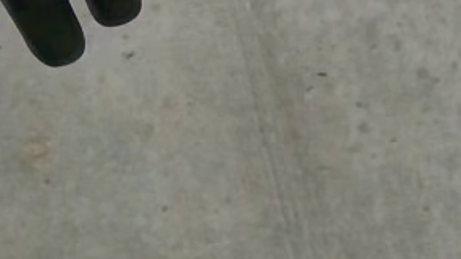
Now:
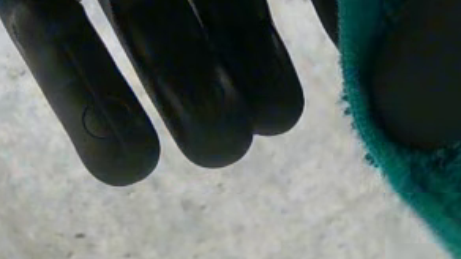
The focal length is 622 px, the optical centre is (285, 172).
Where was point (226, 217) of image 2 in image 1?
[455, 95]
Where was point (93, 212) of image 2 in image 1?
[338, 56]
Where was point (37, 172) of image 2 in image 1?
[297, 5]
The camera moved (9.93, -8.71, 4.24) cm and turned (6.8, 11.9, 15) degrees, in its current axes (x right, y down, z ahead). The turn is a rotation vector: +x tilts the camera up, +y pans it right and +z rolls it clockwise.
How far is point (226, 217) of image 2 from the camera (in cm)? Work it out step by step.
Same point in image 1: (455, 95)
Lens distortion: small
With the camera's turn undone = (455, 95) rotated by (-6.8, -11.9, -15) degrees = (307, 147)
Parallax in x = 307 - 226 = 81 px
Pixels from centre = 307 - 285 = 22 px
Depth = (focal length · move right - pixels from centre · move ahead) / parallax = (622 · 9.93 - 22 · 4.24) / 81 = (6176.46 - 93.28) / 81 = 6083.18 / 81 = 75.1 cm
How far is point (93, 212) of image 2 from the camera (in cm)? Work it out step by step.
Same point in image 1: (338, 56)
Lens distortion: small
With the camera's turn undone = (338, 56) rotated by (-6.8, -11.9, -15) degrees = (188, 137)
Parallax in x = 188 - 93 = 95 px
Pixels from centre = 188 - 285 = -97 px
Depth = (focal length · move right - pixels from centre · move ahead) / parallax = (622 · 9.93 - (-97) · 4.24) / 95 = (6176.46 - (-411.28)) / 95 = 6587.74 / 95 = 69.3 cm
